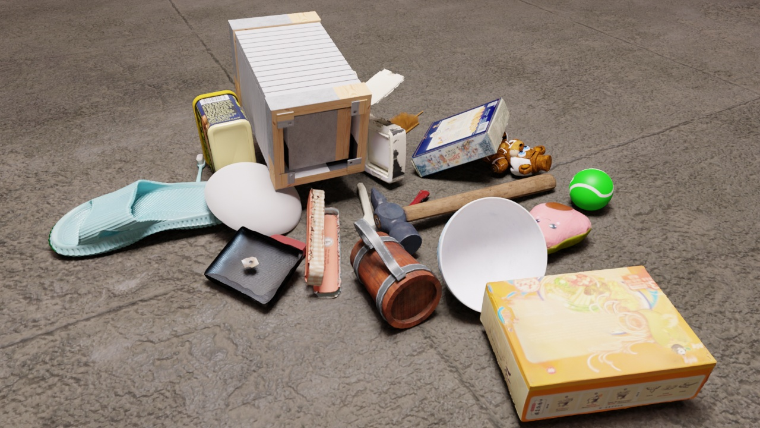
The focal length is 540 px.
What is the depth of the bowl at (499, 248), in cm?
70.5
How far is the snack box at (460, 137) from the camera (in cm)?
94.5
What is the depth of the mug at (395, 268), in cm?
67.9
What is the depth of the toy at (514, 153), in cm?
93.3
